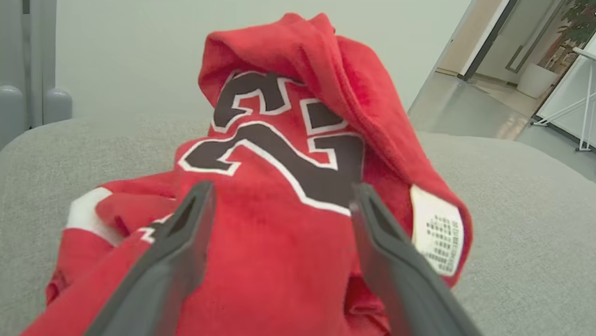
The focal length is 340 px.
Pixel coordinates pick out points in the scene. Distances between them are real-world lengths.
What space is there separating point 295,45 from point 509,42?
452.1 cm

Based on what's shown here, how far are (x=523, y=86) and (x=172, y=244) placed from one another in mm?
5120

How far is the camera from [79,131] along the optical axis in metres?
0.29

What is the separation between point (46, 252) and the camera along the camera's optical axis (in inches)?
7.68

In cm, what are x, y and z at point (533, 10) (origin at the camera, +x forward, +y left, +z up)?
(370.5, -248.3, 165.9)

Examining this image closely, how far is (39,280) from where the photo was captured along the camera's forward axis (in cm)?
18.2

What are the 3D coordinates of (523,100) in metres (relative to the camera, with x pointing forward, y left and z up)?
(3.926, -2.490, 0.742)

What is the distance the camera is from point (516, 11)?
358.5 centimetres

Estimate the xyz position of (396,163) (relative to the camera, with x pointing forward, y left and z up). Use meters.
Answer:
(0.133, -0.037, 0.002)

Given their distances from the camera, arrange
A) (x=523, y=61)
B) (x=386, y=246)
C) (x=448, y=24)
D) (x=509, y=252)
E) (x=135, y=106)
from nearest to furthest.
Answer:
(x=386, y=246) → (x=509, y=252) → (x=135, y=106) → (x=448, y=24) → (x=523, y=61)

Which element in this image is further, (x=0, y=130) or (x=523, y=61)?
(x=523, y=61)

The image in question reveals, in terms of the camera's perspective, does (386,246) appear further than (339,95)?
No

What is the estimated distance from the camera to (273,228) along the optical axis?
0.12 m

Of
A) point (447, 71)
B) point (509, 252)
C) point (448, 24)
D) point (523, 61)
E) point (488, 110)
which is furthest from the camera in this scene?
point (523, 61)

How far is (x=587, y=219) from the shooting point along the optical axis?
20.67 inches

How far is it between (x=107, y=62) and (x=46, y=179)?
0.38 meters

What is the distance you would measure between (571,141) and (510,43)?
138.9 cm

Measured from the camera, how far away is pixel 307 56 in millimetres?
147

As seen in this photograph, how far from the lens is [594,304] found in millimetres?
343

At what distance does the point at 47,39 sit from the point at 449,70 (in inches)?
150.47

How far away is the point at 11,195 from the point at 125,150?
0.288ft

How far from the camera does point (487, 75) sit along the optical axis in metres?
4.01

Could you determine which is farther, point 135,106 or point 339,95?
point 135,106
